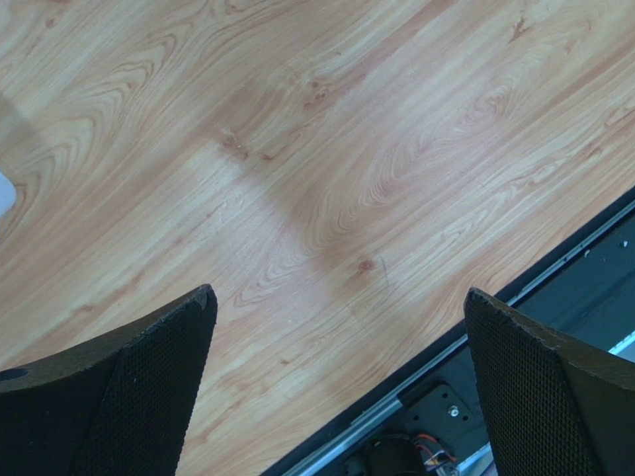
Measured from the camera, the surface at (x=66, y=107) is 14.8 in away.
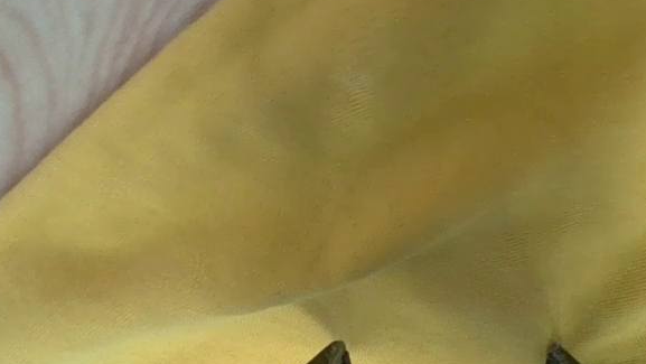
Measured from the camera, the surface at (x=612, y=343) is 5.1 in away.
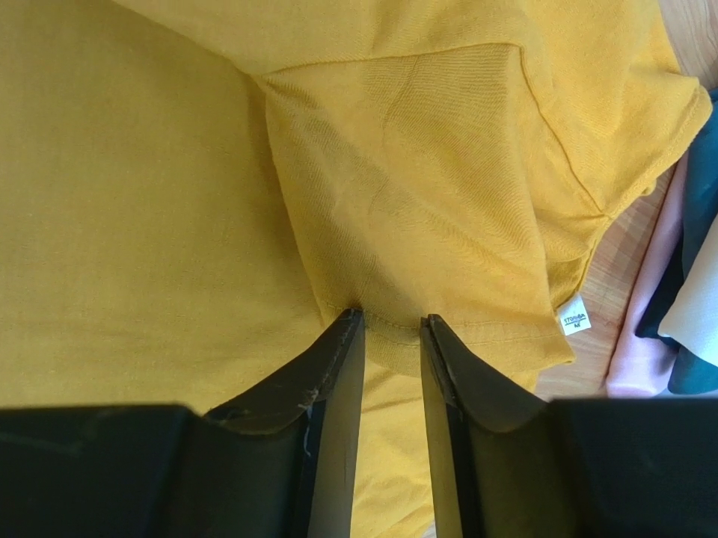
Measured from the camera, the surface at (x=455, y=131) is 5.6 in away.
